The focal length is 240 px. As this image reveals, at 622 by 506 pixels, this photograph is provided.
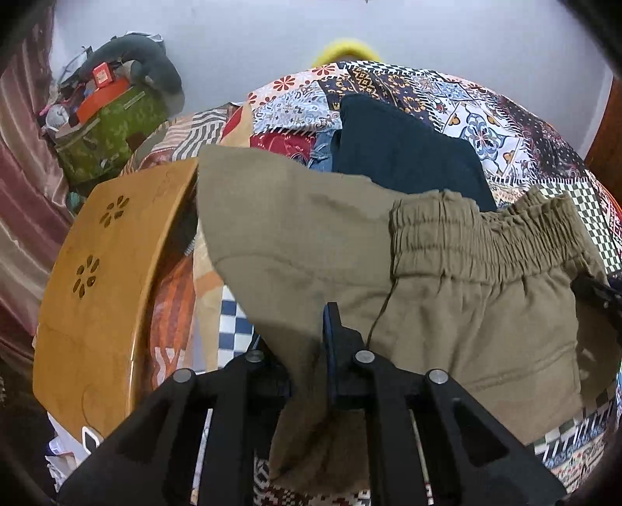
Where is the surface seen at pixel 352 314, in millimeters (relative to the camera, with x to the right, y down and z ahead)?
(20, 31, 113)

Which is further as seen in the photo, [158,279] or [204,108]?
[204,108]

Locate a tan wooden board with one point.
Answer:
(113, 272)

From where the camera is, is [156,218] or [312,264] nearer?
[312,264]

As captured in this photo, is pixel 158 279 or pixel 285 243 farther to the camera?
pixel 158 279

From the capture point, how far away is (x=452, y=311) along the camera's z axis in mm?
106

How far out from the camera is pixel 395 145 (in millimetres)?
189

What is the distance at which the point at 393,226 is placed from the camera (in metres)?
0.13

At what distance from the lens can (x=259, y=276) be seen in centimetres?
10.3

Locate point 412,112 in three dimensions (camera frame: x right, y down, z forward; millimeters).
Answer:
(157, -216, 307)

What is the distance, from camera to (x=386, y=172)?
0.18m

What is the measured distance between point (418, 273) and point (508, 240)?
0.09 meters

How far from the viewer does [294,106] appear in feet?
0.99

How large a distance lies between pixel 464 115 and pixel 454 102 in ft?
0.12

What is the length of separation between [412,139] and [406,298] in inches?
6.48

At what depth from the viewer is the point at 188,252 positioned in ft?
1.12

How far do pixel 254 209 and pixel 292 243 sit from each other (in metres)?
0.03

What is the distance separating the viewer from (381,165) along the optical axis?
0.585 feet
